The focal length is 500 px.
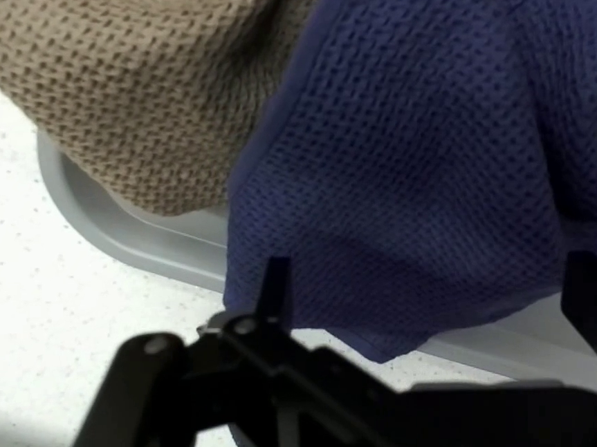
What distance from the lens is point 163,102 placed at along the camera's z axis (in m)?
0.182

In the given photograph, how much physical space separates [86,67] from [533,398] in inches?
6.26

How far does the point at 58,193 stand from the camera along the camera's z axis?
26.1 cm

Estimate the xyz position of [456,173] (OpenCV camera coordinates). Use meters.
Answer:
(0.058, -0.018, 0.181)

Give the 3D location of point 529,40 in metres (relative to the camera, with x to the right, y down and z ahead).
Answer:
(0.085, -0.067, 0.179)

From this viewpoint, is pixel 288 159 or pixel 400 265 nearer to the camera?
pixel 288 159

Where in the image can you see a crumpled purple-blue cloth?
(425, 168)

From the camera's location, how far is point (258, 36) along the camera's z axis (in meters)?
0.176

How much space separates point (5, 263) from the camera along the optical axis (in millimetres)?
315

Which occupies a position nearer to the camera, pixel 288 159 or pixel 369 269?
pixel 288 159

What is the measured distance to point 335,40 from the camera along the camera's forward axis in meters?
0.156

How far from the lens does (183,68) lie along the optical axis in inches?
6.70

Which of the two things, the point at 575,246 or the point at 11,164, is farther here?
the point at 11,164

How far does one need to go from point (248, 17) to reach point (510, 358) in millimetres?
231

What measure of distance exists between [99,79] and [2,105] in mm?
120

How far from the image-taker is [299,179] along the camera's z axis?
18.8 centimetres

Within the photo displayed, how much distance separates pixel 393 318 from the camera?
237 mm

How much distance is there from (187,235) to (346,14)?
0.536ft
